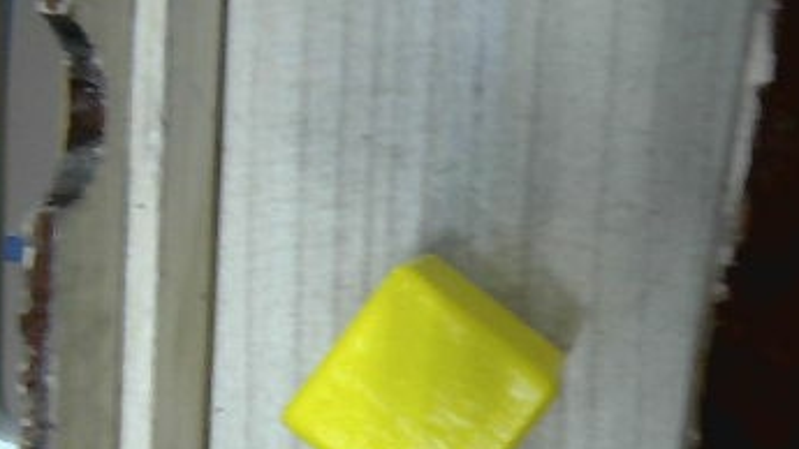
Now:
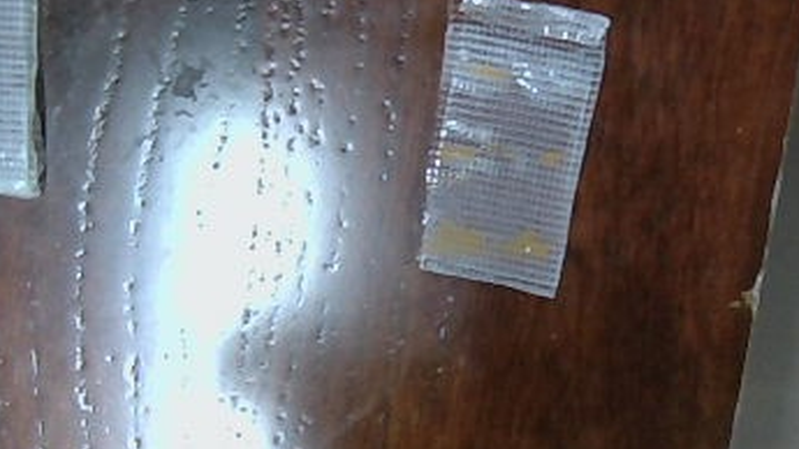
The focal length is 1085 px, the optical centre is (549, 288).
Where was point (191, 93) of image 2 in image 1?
out of view
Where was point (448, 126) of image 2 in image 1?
out of view
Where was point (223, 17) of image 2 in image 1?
out of view
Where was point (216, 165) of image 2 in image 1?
out of view
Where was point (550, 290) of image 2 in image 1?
out of view
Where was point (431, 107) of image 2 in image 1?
out of view
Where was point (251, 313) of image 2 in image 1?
out of view
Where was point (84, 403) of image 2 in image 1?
out of view
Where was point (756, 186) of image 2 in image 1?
out of view
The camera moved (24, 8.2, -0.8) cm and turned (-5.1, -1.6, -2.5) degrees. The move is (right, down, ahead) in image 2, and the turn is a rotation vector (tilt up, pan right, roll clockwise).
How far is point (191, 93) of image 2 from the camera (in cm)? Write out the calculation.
Same point in image 1: out of view, so can't triangulate
Depth by eye ≈ 22.8 cm
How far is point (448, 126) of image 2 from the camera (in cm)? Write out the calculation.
Same point in image 1: out of view, so can't triangulate
Depth by eye ≈ 22.7 cm
